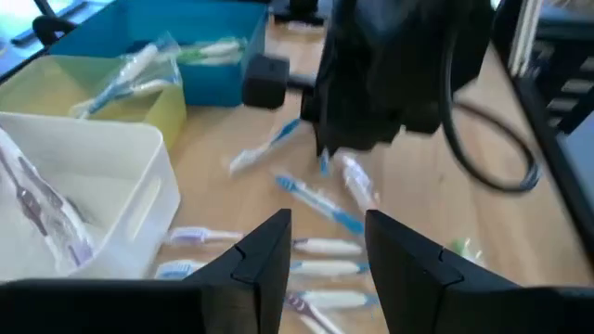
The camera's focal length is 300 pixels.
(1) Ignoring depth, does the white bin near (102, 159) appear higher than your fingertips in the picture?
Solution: yes
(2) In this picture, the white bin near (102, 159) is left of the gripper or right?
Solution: left
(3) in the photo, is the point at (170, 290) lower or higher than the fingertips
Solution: lower
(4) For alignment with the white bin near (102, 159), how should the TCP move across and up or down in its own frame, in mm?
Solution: 206 left / 35 down
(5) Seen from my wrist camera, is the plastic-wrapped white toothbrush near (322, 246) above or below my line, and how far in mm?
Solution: 103 down
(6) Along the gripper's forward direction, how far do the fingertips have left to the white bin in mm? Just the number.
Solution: 184
